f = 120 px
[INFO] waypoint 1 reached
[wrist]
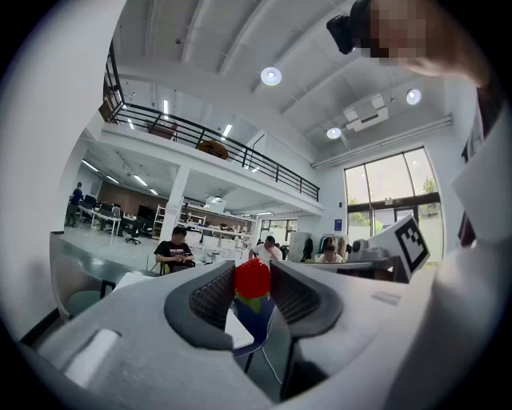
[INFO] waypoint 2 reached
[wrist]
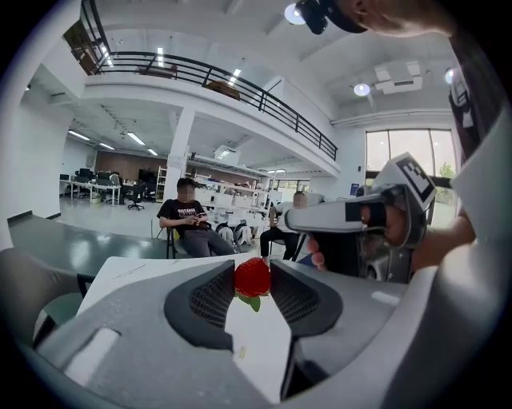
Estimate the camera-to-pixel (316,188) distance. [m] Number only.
5.01
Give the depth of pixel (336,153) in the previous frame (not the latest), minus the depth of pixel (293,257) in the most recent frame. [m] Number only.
3.08
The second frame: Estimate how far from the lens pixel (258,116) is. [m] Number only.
2.15
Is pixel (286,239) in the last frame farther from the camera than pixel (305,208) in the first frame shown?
No.
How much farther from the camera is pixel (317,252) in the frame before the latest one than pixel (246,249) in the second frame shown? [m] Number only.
2.11
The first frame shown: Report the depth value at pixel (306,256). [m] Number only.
4.53
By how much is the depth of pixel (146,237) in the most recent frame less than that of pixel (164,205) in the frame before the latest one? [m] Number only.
4.04
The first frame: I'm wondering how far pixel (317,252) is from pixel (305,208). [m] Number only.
1.86
